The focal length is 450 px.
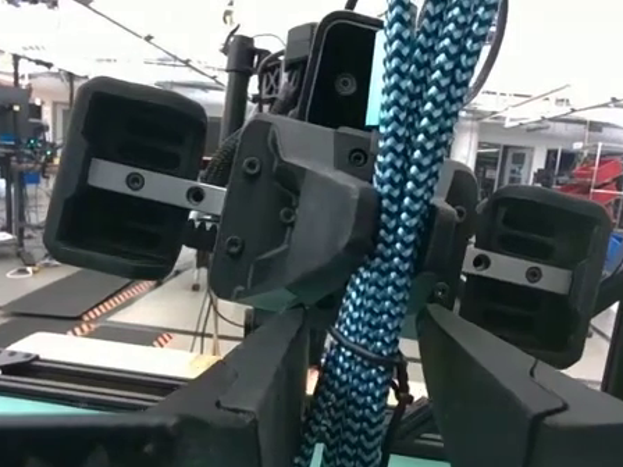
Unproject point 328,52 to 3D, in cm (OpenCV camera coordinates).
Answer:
(0.7, -6.9, 17.1)

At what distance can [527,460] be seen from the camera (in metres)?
0.060

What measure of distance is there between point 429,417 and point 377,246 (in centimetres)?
40.8

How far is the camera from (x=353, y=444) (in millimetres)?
97

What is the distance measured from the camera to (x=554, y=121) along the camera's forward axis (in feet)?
14.437

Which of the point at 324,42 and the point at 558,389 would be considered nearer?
the point at 558,389

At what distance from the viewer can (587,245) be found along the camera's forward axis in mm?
152

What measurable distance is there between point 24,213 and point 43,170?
0.426m

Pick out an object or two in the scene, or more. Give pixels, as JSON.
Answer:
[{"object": "teal-blue USB-C cable", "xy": [384, 225]}]

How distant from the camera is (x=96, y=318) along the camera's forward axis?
273.2cm

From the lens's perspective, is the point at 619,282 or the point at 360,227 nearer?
the point at 360,227

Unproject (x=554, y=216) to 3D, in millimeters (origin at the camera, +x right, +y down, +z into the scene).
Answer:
(86, -6, 156)

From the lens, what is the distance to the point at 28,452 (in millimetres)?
34

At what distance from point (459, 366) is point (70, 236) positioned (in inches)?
5.15

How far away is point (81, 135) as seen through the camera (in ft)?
0.495

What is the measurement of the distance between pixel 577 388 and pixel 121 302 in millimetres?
3274

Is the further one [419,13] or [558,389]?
[419,13]

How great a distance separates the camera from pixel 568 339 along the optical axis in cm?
15.2
